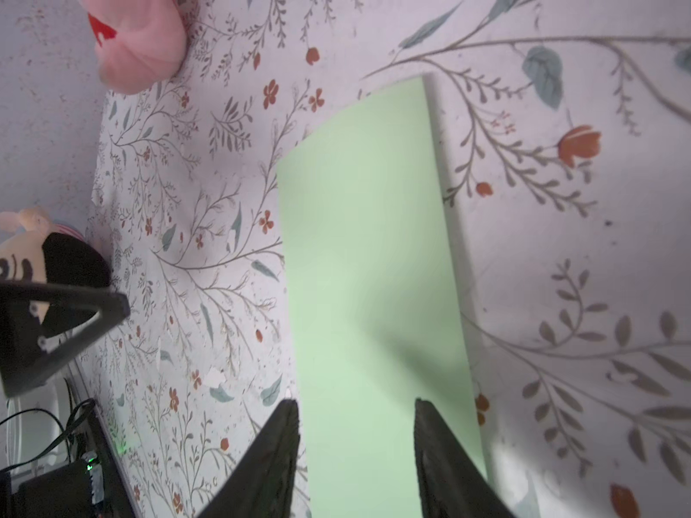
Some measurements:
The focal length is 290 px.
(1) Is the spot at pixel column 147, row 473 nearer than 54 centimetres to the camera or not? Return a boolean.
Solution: True
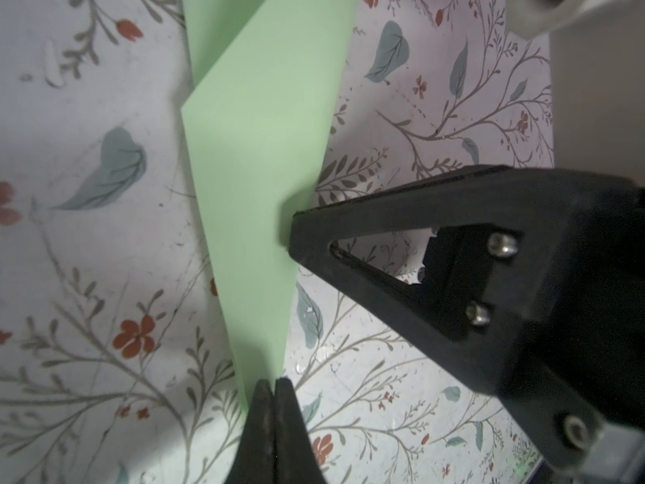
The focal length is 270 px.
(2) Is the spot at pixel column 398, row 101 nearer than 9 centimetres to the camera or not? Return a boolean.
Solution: False
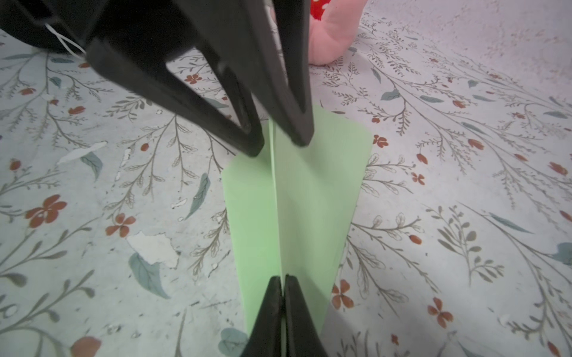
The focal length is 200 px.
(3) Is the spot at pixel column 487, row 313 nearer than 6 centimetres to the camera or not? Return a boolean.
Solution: False
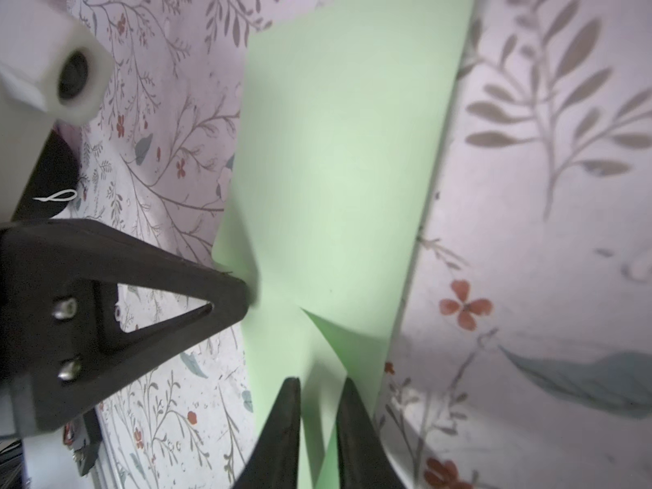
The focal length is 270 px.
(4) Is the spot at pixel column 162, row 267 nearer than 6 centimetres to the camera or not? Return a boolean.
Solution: False
